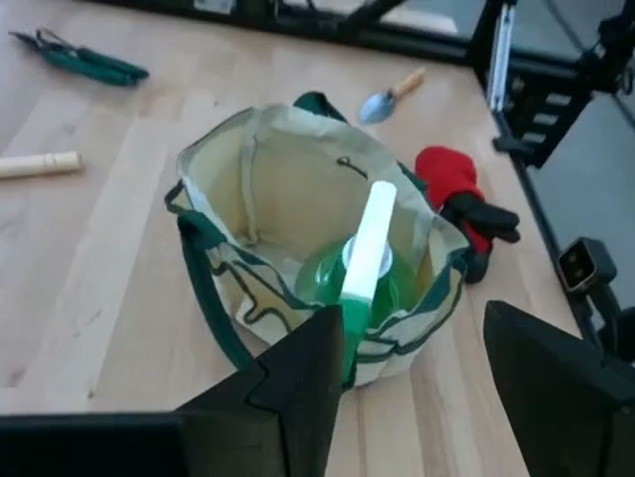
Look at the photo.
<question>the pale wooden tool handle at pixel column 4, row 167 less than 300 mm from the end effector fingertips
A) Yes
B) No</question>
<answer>B)</answer>
